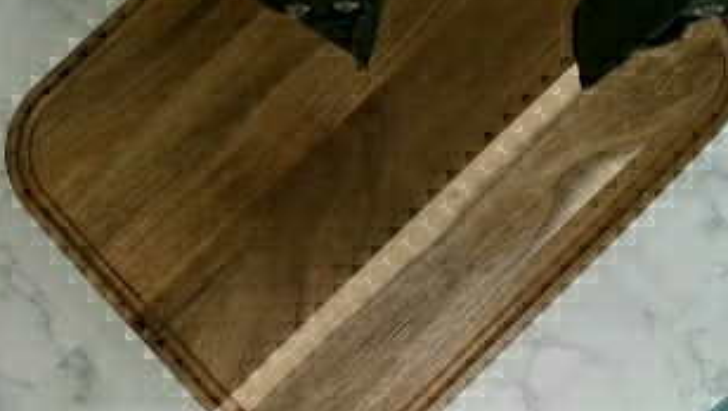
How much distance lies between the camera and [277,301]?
42.5 centimetres

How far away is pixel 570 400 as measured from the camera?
43.1 cm

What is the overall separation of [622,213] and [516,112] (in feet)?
0.282

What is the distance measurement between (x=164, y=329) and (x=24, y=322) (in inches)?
3.53

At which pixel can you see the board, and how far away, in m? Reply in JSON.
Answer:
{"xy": [341, 232], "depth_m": 0.431}

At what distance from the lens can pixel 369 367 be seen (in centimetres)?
41.9

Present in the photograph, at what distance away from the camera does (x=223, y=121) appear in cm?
44.3

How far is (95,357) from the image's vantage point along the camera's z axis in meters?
0.434

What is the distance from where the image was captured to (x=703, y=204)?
0.449 m

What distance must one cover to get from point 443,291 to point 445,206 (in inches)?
1.97

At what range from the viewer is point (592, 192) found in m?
0.436

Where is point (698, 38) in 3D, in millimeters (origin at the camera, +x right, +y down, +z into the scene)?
(202, -101, 451)

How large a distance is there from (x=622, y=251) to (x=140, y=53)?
31.9 centimetres

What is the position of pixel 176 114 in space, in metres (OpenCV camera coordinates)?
(-0.116, -0.056, 0.445)

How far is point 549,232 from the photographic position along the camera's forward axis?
0.432 metres
